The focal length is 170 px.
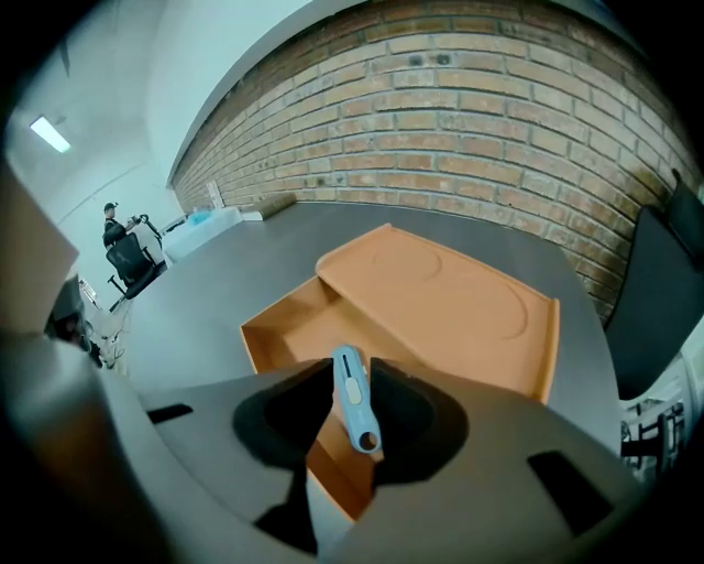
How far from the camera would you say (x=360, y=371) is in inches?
5.87

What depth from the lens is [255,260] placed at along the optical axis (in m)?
0.376

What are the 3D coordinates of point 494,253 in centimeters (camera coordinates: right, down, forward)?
(30.3, -5.5, 28.6)

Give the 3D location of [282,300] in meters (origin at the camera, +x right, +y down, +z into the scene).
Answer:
(-0.080, 0.024, 0.182)

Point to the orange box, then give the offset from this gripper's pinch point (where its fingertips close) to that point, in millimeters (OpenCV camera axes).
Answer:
(463, 296), offset (113, -37, 32)

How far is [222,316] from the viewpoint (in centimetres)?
24.8

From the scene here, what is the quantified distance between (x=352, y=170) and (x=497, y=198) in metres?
0.461

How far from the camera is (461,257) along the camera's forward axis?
174 mm

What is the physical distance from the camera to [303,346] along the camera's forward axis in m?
0.194

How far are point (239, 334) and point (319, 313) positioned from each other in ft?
0.433

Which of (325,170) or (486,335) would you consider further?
(325,170)

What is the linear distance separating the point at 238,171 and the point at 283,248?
91.2cm

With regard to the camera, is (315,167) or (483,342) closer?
(483,342)

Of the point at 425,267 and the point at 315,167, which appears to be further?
the point at 315,167

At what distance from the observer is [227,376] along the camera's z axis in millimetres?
168

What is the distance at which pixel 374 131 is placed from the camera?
39.7cm

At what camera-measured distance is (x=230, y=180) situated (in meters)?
0.907

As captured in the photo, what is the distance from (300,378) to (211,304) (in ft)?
1.088
